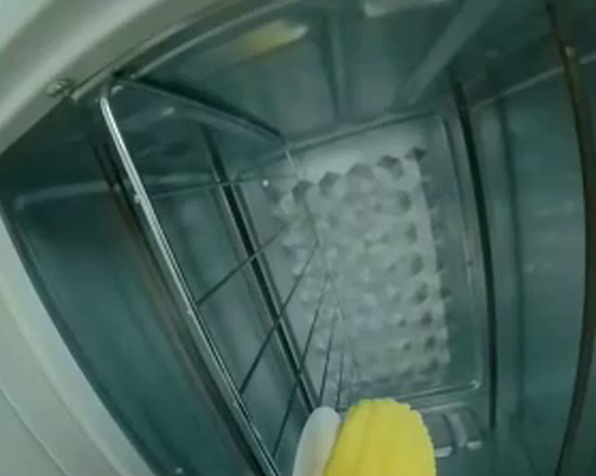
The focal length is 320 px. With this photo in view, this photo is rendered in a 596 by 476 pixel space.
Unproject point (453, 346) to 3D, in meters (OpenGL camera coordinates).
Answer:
(0.171, -0.110, -0.316)

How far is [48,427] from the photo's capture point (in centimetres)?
8.5

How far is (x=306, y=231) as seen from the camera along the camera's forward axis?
316 mm

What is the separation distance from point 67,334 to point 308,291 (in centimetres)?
25.0

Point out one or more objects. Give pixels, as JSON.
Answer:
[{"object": "corn cob", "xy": [381, 462]}]

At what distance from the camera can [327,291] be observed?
1.069 ft

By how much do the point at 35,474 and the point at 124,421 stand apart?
0.141 feet

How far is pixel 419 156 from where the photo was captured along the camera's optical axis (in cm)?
28.7

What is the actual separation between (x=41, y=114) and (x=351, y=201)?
260 millimetres

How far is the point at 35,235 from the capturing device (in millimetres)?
94

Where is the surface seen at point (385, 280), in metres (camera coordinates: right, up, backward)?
(0.089, -0.041, -0.322)

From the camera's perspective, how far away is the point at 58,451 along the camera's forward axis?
87 millimetres

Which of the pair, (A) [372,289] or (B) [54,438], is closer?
(B) [54,438]

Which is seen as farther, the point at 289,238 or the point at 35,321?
the point at 289,238

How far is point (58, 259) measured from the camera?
101 millimetres

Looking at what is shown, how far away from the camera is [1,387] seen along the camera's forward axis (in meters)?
0.08

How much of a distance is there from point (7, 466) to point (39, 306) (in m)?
0.06
